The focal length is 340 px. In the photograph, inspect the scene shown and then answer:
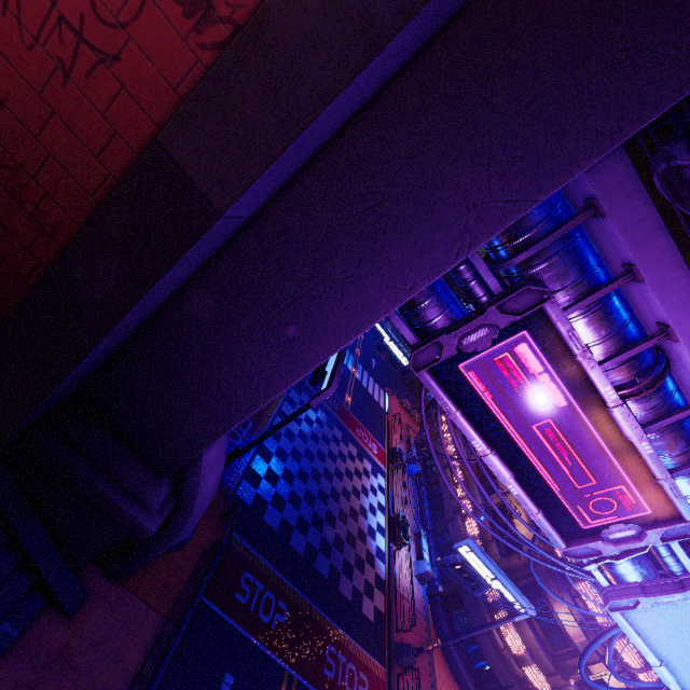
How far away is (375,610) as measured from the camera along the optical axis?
59.8ft

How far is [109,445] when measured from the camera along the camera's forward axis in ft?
25.5

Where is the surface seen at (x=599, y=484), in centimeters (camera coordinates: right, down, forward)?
(594, 325, 803)

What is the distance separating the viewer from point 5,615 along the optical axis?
7949 mm

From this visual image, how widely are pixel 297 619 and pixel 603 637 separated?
11.5 m

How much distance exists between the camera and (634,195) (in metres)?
6.04

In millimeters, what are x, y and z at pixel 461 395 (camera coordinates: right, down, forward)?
(2667, 1143, 7867)

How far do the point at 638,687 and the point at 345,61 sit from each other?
2228 cm

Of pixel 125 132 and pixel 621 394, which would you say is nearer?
pixel 125 132

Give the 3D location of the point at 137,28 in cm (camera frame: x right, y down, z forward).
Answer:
(-259, -395, 430)

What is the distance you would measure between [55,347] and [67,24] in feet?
14.8

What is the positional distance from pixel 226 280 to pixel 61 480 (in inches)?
249

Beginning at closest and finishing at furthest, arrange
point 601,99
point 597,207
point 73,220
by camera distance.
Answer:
point 601,99 < point 73,220 < point 597,207

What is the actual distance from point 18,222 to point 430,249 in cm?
650

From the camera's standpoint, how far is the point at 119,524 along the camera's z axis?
8.22 metres

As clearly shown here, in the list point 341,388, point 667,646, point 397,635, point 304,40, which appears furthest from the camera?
point 341,388

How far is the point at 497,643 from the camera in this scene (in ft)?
63.6

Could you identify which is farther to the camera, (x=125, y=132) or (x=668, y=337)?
(x=668, y=337)

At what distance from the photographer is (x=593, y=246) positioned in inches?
279

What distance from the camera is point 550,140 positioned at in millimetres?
4961

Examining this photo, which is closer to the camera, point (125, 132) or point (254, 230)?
point (125, 132)

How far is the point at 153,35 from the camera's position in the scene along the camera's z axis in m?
4.31

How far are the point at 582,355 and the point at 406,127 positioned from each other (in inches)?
206
